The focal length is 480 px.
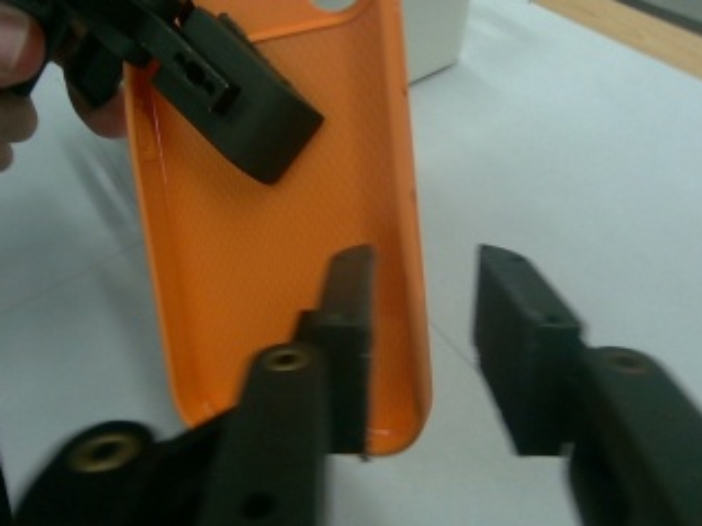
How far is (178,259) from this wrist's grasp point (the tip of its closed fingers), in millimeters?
100

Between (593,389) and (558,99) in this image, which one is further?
(558,99)

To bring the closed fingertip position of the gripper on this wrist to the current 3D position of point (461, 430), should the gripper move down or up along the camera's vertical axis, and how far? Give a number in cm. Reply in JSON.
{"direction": "down", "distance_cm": 6.8}

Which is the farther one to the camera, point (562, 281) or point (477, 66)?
point (477, 66)

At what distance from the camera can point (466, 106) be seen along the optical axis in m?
0.351

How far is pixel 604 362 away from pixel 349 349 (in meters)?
0.039

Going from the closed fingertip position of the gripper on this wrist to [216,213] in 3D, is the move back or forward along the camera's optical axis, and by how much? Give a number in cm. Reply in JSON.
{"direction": "forward", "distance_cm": 5.6}

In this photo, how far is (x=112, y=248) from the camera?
29.9 centimetres

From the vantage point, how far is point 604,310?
0.790 ft

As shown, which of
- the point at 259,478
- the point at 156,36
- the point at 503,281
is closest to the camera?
the point at 259,478

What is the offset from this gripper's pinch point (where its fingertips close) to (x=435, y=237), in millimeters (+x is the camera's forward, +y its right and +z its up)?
(168, 34, 23)

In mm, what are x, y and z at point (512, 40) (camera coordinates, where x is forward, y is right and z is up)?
(398, 138, 190)

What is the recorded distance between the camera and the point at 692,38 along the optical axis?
0.413 m

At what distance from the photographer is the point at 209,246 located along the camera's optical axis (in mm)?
171

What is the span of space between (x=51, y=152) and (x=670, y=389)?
40.6 centimetres

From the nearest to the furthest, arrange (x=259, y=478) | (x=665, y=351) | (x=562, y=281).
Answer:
(x=259, y=478), (x=665, y=351), (x=562, y=281)

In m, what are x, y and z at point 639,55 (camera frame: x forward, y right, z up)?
(0.371, 0.234, 0.169)

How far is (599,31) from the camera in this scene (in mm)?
433

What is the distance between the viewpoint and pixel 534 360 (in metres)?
0.075

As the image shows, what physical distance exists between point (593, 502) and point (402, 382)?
87 millimetres

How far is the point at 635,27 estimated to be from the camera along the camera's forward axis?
0.431m

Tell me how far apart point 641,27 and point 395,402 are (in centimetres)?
46.5

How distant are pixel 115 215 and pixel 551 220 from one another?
275mm

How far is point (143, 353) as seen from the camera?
0.831 ft

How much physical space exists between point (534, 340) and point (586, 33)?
16.58 inches

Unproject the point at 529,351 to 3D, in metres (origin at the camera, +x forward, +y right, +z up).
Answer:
(0.075, 0.029, -0.014)

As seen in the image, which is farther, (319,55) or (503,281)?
(319,55)
